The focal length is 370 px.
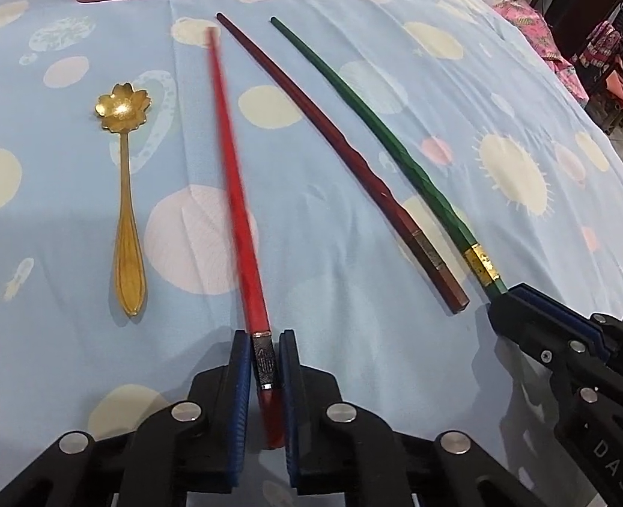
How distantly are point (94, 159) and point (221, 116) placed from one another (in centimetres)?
6.6

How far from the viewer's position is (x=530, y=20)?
2.447 feet

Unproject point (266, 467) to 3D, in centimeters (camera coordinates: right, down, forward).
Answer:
(-1.3, 7.1, 10.8)

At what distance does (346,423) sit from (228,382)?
0.112 feet

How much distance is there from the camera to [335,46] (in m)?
0.222

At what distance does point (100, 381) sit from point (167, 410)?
0.051 meters

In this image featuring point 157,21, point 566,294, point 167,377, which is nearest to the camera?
point 167,377

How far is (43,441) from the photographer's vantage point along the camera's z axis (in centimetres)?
9.1

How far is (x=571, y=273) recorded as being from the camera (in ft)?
0.606

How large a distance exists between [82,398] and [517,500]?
0.426ft

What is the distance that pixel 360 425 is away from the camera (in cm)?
7.7

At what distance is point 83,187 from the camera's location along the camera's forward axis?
0.450ft

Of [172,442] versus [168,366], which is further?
[168,366]

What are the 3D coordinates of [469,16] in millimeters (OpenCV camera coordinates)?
(190, -264, 331)

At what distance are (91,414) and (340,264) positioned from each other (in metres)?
0.111

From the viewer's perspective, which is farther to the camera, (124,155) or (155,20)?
(155,20)

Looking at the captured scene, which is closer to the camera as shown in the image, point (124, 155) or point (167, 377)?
point (167, 377)

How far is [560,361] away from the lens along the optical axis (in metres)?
0.115

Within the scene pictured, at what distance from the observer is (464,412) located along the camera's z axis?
0.132 meters

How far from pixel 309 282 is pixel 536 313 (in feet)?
0.319

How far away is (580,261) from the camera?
19.2 cm

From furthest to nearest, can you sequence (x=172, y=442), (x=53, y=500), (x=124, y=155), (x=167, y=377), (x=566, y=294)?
(x=566, y=294), (x=124, y=155), (x=167, y=377), (x=172, y=442), (x=53, y=500)

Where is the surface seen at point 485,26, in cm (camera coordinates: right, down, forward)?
(20.8, -25.3, 33.0)
